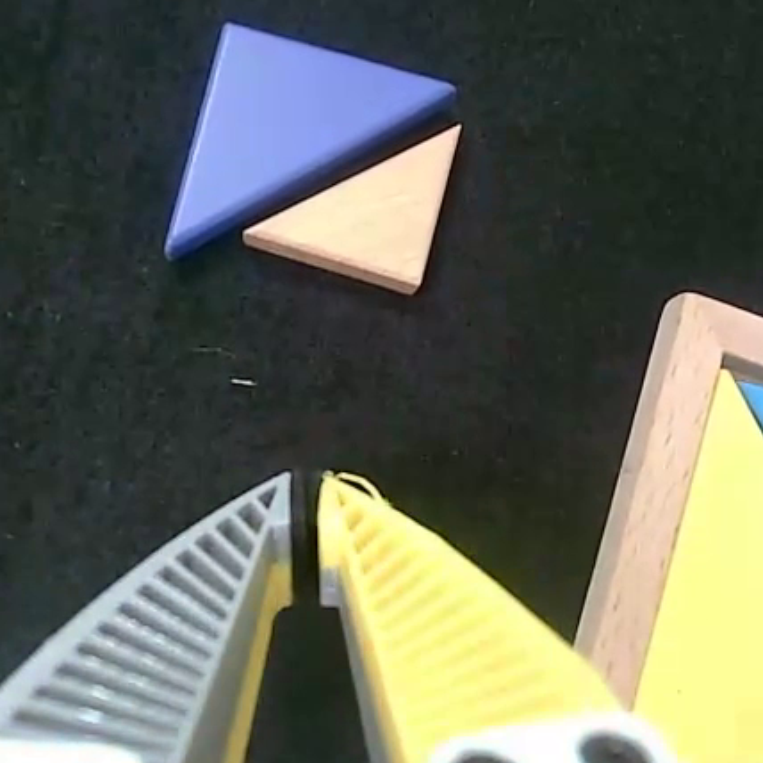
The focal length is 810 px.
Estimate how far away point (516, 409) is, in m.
0.165
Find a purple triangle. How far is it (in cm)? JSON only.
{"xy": [284, 125], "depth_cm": 16.2}
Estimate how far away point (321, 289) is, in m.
0.164
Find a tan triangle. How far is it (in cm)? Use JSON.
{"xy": [364, 214], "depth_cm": 16.1}
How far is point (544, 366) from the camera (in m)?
0.167
